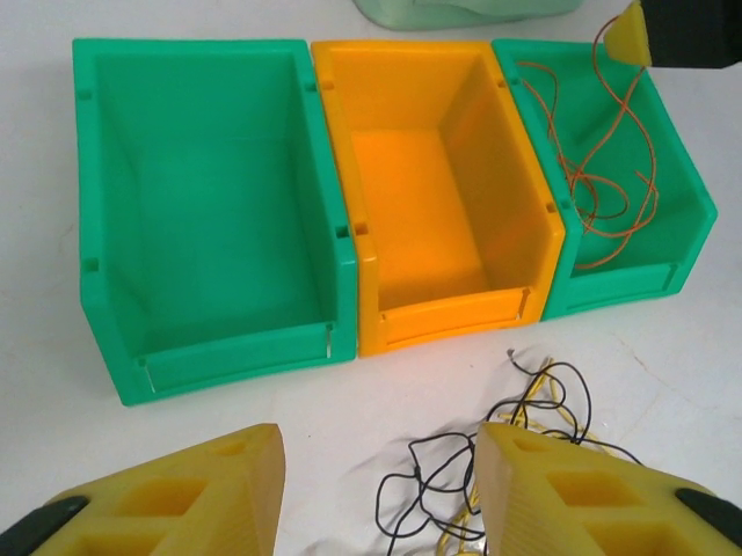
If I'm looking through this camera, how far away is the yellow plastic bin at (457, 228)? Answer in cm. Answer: Looks like 33.0 cm.
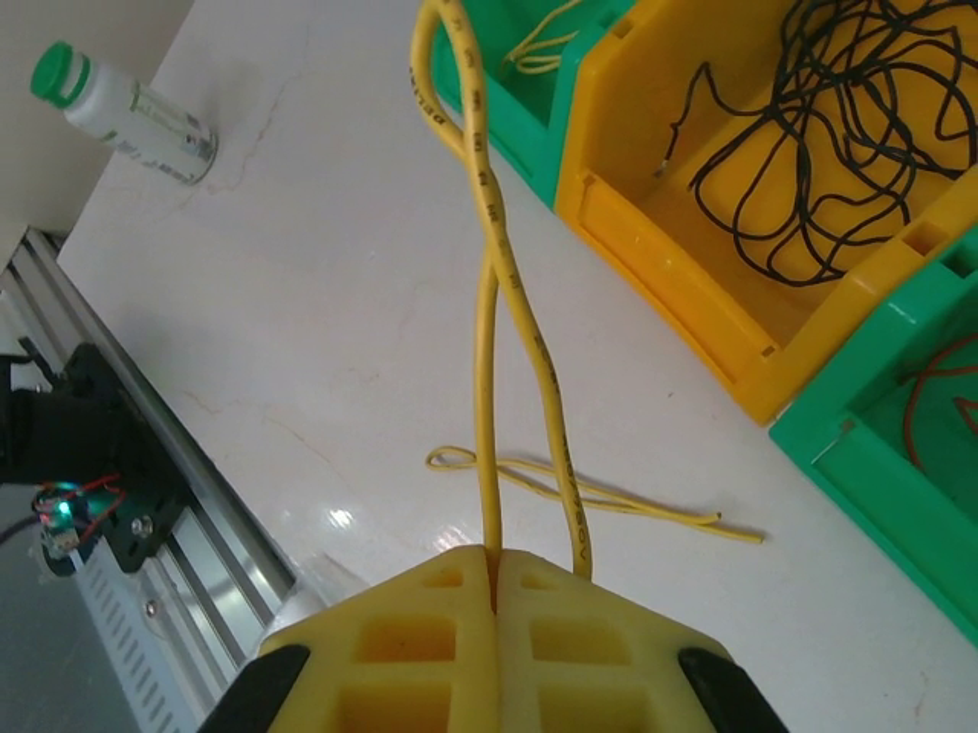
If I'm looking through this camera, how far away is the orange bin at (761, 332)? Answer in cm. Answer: Looks like 18.5 cm.
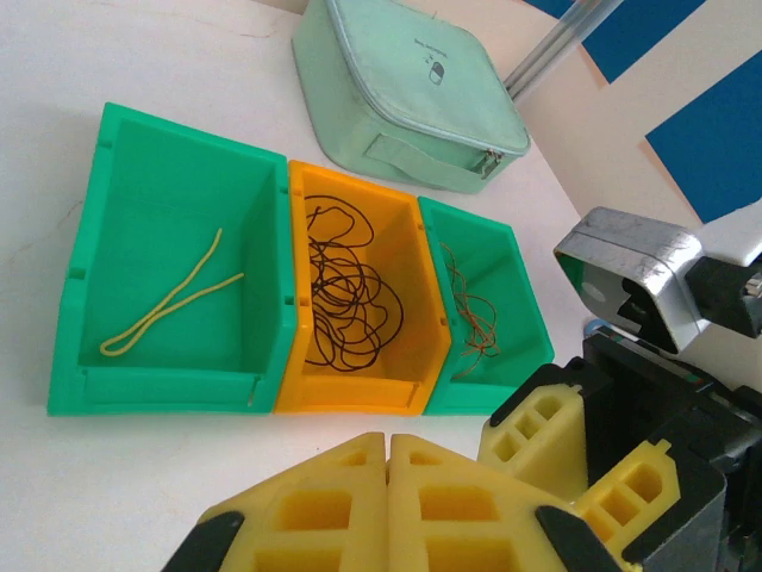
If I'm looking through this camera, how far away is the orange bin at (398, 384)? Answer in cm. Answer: Looks like 34.3 cm.
